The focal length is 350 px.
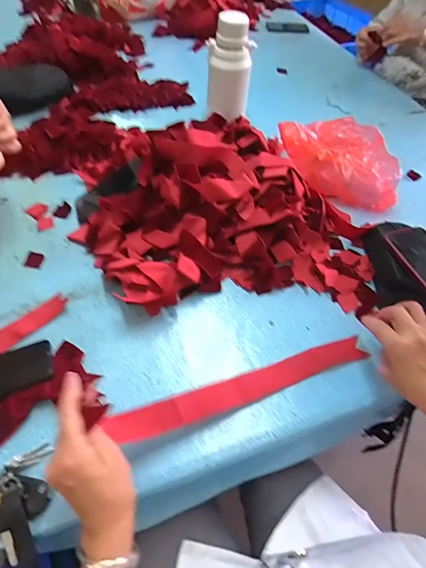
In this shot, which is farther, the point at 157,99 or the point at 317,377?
the point at 157,99

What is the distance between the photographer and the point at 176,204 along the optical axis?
634 mm

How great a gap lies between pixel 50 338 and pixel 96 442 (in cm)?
23.4

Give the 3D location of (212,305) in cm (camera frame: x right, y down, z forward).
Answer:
(0.0, 3.6, 58.9)

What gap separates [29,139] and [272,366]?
27.39 inches

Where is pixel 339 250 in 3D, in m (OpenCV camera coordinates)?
(0.250, -0.067, 0.691)

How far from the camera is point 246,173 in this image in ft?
2.084

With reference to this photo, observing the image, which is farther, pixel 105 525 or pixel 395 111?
pixel 395 111

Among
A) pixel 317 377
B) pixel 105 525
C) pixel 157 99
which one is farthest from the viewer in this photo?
pixel 157 99

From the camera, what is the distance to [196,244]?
0.599 metres

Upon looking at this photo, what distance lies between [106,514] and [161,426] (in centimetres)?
11.8

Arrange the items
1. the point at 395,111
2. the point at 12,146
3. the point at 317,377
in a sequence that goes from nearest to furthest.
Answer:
the point at 317,377 < the point at 12,146 < the point at 395,111

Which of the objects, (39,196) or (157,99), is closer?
(39,196)

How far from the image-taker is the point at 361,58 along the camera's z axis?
114.4 centimetres

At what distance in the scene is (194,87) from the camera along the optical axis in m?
1.205

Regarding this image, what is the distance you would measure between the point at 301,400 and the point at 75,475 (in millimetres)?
311

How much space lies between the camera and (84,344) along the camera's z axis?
1.763 ft

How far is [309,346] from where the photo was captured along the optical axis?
1.850ft

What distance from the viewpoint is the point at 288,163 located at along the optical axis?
0.665m

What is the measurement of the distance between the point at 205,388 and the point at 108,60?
0.962 metres

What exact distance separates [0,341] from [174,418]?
300 mm

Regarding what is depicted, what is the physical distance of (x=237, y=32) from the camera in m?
0.749

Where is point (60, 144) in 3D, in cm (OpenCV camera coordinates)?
(-33.6, -30.8, 76.9)
